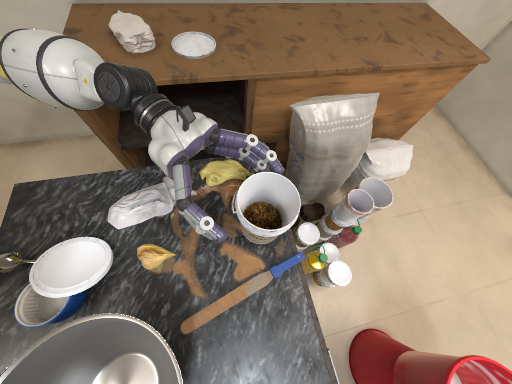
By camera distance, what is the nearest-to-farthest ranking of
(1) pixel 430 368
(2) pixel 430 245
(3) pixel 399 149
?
(1) pixel 430 368 < (3) pixel 399 149 < (2) pixel 430 245

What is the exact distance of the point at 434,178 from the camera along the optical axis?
1790 mm

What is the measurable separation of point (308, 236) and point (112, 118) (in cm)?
127.6

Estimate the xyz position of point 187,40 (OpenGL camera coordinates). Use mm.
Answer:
(-314, 695, -930)

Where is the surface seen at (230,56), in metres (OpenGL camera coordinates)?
(-0.114, 0.606, -0.906)

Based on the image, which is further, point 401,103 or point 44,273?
point 401,103

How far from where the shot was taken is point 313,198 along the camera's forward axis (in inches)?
61.18

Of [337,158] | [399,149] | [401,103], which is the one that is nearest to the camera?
[337,158]

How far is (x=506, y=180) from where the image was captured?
5.843ft

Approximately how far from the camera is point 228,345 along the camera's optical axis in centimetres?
39.8

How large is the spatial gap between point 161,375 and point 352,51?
1.375 metres

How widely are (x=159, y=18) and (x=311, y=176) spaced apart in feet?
3.699

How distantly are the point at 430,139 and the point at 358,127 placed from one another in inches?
65.78

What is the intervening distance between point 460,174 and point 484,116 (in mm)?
585

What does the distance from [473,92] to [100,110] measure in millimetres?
3006

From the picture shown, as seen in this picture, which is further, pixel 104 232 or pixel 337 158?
pixel 337 158

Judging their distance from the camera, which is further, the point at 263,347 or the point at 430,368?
the point at 430,368

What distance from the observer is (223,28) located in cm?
100.3

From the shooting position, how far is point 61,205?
0.493 meters

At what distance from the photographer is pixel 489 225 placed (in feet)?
5.329

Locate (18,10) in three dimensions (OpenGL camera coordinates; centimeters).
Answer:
(-114.4, 87.4, -97.5)

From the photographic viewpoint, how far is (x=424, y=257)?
4.796 feet

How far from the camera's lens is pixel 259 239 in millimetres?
432
